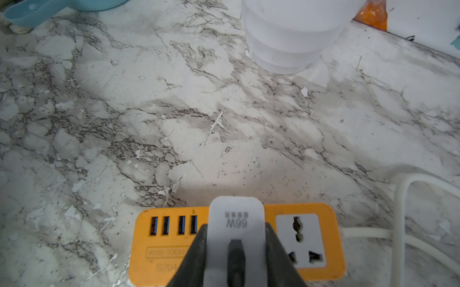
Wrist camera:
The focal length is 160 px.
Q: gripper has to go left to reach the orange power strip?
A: yes
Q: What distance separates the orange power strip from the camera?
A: 12.9 centimetres
